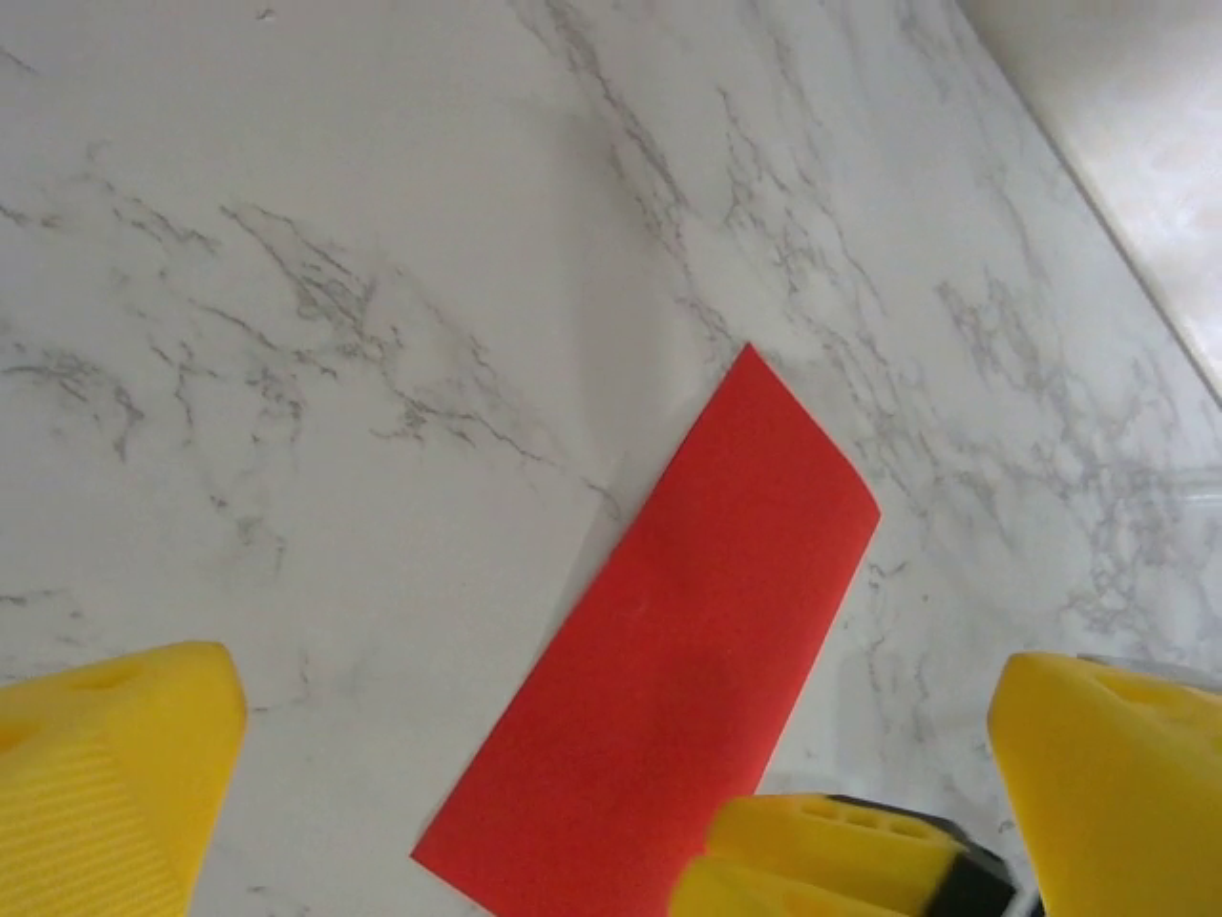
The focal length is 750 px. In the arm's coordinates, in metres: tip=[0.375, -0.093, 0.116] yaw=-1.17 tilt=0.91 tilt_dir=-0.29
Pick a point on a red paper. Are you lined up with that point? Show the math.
Red paper: at (652, 711)
Where the gripper would land if it went straight down: (336, 627)
Gap right in the picture: about 0.098 m
Gap up in the picture: about -0.030 m
Picture right, in the arm's axes = (cos(yaw), sin(yaw)) = (cos(-1.17), sin(-1.17)) = (0.390, -0.921)
Picture up, in the arm's axes = (-sin(yaw), cos(yaw)) = (0.921, 0.390)
Move = gap right * picture right + gap up * picture up = 0.098 * (0.390, -0.921) + (-0.030) * (0.921, 0.390) = (0.011, -0.102) m
New position = tip + move = (0.375, -0.093) + (0.011, -0.102) = (0.386, -0.195) m
Length of the move = sqrt(0.011^2 + (-0.102)^2) = 0.103 m
Lined up (within 0.02 m)? 0.103 >= 0.02, so no
